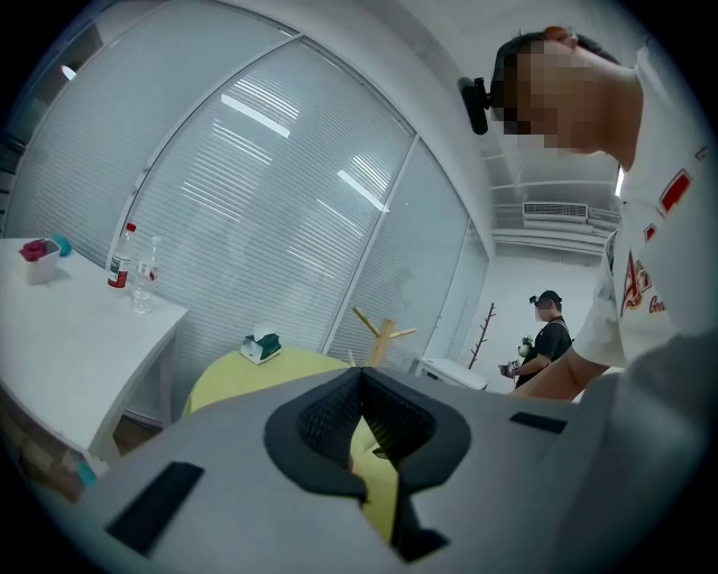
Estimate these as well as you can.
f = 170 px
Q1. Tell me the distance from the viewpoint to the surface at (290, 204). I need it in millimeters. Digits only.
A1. 681

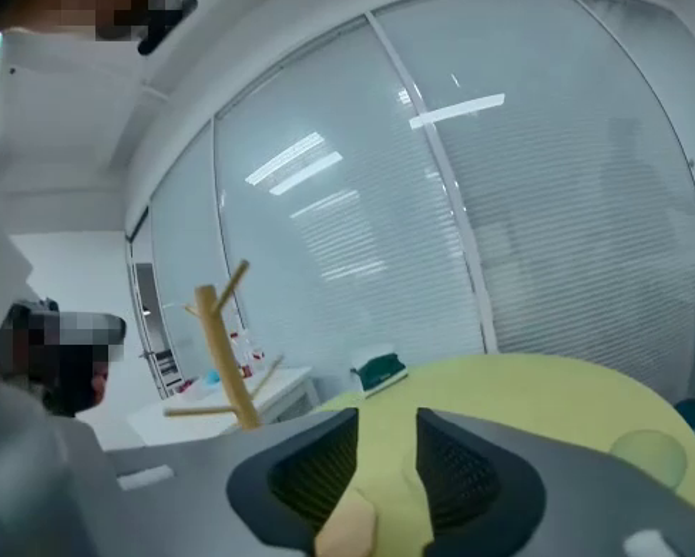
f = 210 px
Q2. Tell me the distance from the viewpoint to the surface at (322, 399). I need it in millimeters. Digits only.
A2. 875

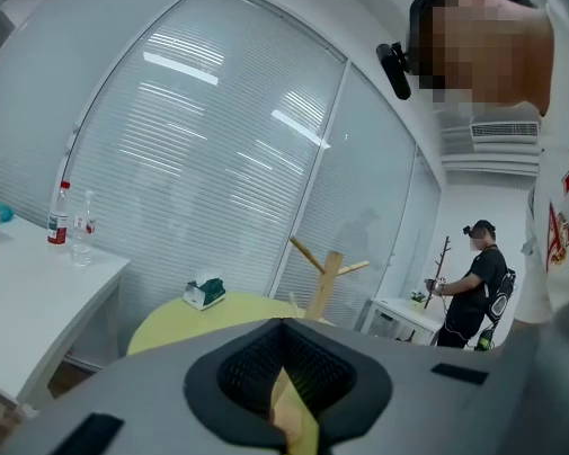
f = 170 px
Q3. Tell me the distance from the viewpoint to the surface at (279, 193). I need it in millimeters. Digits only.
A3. 823

